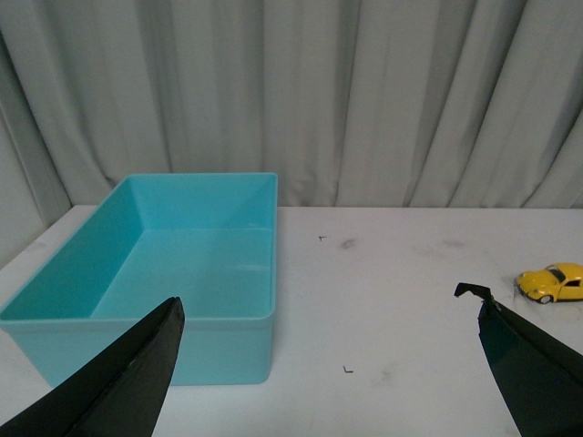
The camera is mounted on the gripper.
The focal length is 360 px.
nearer the camera, the spot at (386,31) or the spot at (258,208): the spot at (386,31)
nearer the camera, the spot at (325,344) or the spot at (170,135): the spot at (325,344)
nearer the camera, the spot at (64,224) or the spot at (22,78): the spot at (22,78)
estimated depth of the spot at (148,317): 3.5 in
estimated 3D distance, the spot at (64,224) to the spot at (148,317): 26.7 in
